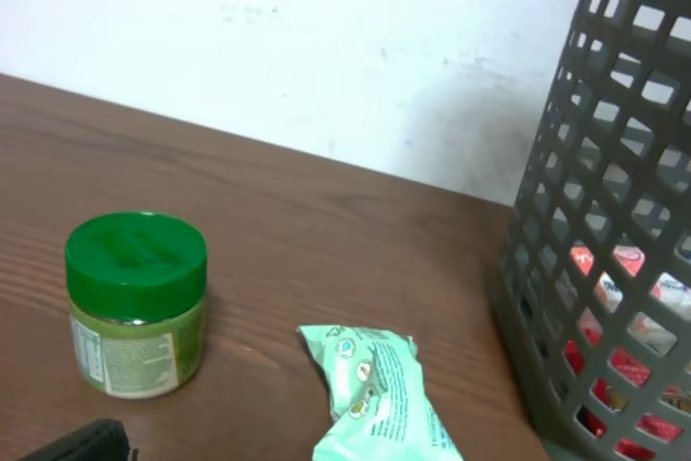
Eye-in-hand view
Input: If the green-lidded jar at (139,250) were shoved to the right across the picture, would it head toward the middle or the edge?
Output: the middle
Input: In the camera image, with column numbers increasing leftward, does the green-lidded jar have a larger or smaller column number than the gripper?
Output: larger
